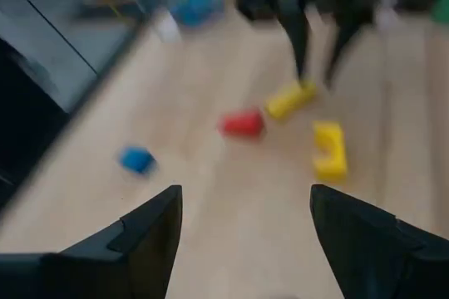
> Hauling the blue block at (137, 160) over to the yellow block at (288, 100), which side of the blue block at (137, 160) is the trailing side, left or right?
left
> Reading the objects left to right like words in a sentence, does the blue block at (137, 160) come before or after the yellow block at (288, 100)?
before
